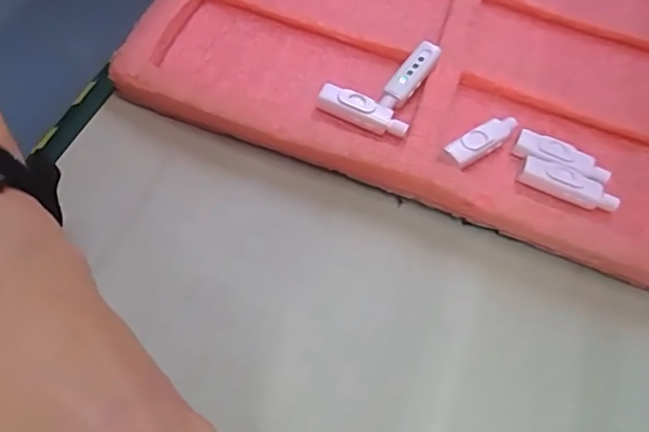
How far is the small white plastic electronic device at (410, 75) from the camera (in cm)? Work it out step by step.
Edges: (434, 44), (386, 106)
Actual size ≈ 5.0 cm
Apparent size = √((434 − 386)² + (106 − 44)²) = 78 px
Focal length ≈ 550 px
Depth = focal length × actual size ÷ apparent size = 550 × 5.0 ÷ 78 = 35.3 cm
